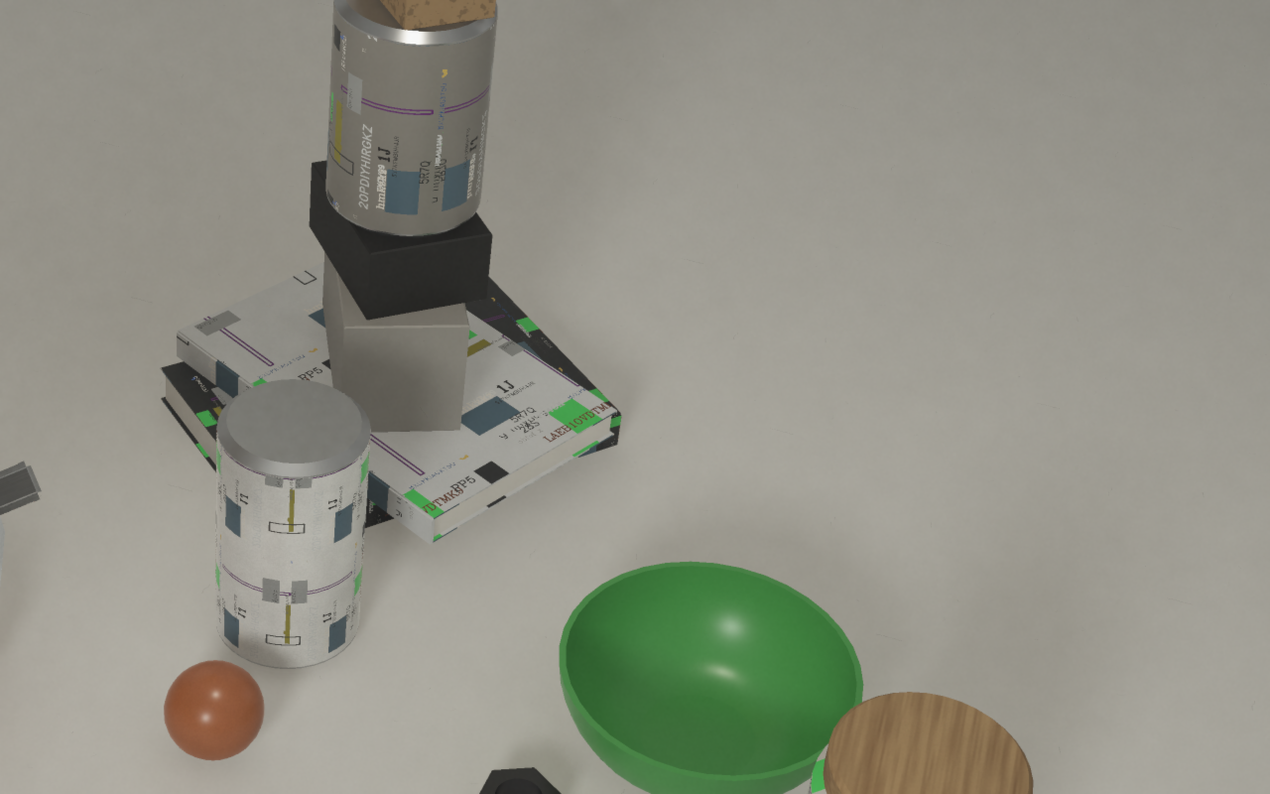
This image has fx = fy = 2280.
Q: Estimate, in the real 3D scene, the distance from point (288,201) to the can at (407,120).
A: 0.324 m
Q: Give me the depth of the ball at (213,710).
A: 0.963 m
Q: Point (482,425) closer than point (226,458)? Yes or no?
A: no
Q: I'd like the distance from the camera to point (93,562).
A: 1.078 m
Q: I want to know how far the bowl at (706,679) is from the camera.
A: 1.058 m
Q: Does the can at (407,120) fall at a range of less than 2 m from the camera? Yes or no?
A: yes
